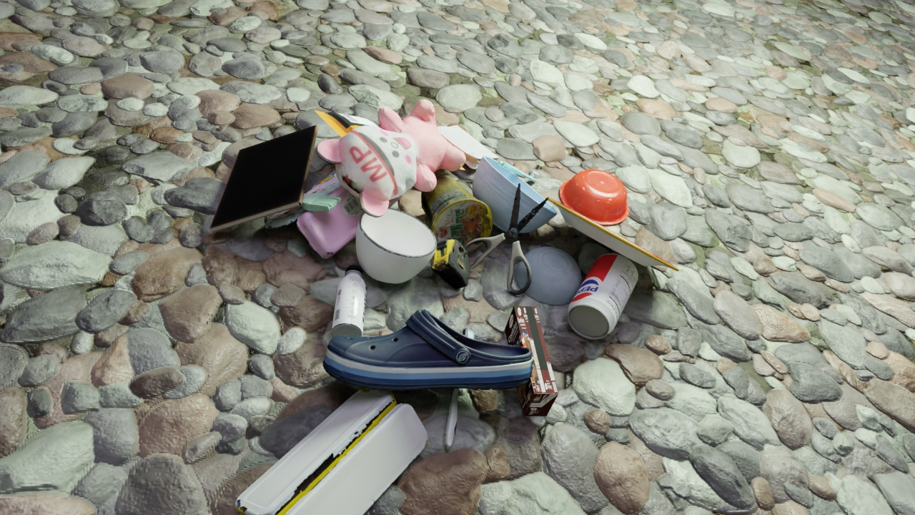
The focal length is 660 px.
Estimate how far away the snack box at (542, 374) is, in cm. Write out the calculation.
Edges: (519, 305), (543, 416)
Actual size ≈ 15.0 cm
Size in the image = sqrt((543 - 519)^2 + (416 - 305)^2) = 114 px
Distance = focal length * actual size / size in the image = 660 * 15.0 / 114 = 86.8 cm
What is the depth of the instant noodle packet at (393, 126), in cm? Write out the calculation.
Edges: (324, 140), (473, 139)
Actual size ≈ 25.3 cm
Size in the image = sqrt((473 - 324)^2 + (140 - 139)^2) = 149 px
Distance = focal length * actual size / size in the image = 660 * 25.3 / 149 = 112.1 cm
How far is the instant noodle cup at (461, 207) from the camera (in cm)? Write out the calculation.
Edges: (444, 171), (444, 240)
Actual size ≈ 10.9 cm
Size in the image = 240 - 171 = 69 px
Distance = focal length * actual size / size in the image = 660 * 10.9 / 69 = 104.3 cm
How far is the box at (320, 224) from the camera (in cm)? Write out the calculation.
Edges: (269, 226), (334, 176)
Actual size ≈ 12.7 cm
Size in the image = sqrt((334 - 269)^2 + (226 - 176)^2) = 82 px
Distance = focal length * actual size / size in the image = 660 * 12.7 / 82 = 102.2 cm
